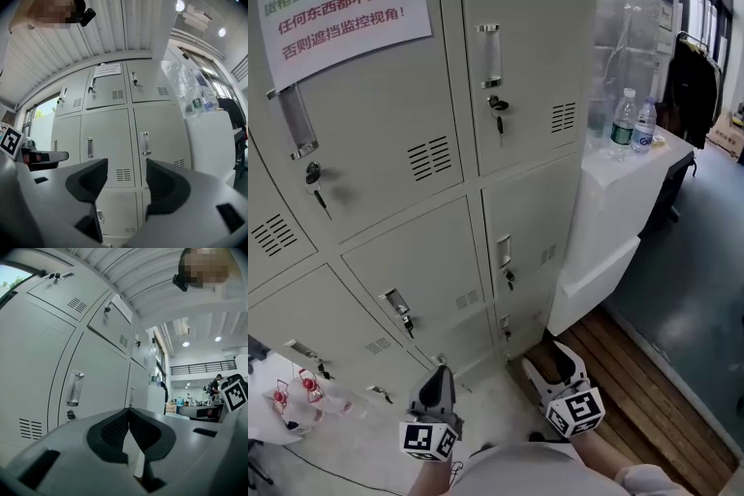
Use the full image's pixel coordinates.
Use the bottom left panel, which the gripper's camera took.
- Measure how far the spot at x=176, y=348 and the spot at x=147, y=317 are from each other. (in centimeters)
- 535.6 cm
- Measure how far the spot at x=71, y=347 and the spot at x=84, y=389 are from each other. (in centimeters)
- 14.2 cm
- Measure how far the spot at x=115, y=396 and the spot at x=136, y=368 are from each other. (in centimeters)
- 23.9 cm
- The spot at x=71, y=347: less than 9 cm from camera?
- no
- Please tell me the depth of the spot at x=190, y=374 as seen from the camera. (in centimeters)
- 427.6 cm
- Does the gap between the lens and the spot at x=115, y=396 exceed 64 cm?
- no
